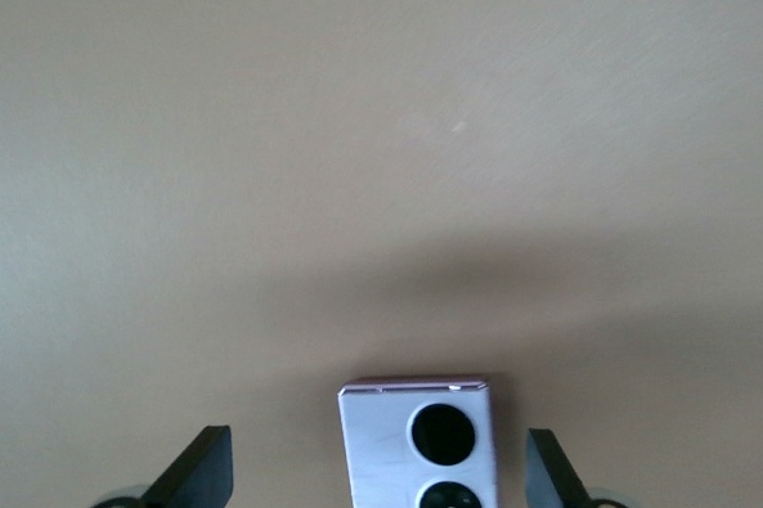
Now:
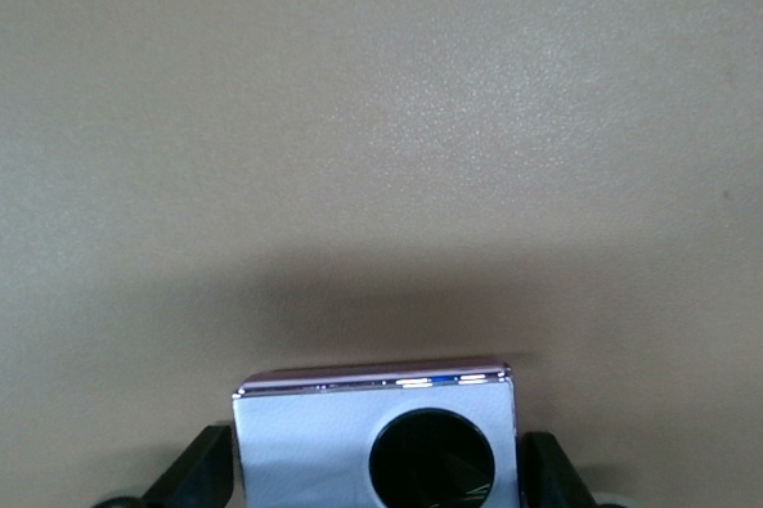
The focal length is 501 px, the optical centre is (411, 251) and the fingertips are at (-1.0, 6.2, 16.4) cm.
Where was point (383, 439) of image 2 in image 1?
[417, 418]
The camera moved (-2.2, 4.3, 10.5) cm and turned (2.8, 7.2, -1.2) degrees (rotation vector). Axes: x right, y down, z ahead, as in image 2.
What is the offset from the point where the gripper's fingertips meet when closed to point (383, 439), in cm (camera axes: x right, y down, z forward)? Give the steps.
Same point in image 1: (417, 418)
Lens distortion: small
Without the rotation = (417, 418) rotated by (-2.8, -7.2, 1.2) degrees = (349, 446)
Disparity in x = 349 - 383 = -34 px
Pixels from centre = 349 - 411 = -62 px
Depth = (focal length × move right - pixels from centre × move ahead) / disparity = (501 × (-2.2) - (-62) × 10.5) / (-34) = (-1102.2 - (-651)) / (-34) = -451.2 / (-34) = 13.3 cm
Right of the camera = (x - centre x) × depth / focal length = (383 - 411) × 13.3 / 501 = -0.7 cm
Down from the camera = (y - centre y) × depth / focal length = (439 - 251) × 13.3 / 501 = 5.0 cm
From the fingertips = (right, down, depth) - fingertips = (-0.7, 5.0, 13.3) - (-1.0, 6.2, 16.4) = (0.3, -1.2, -3.1) cm
Is that point where the fingertips would close? maybe
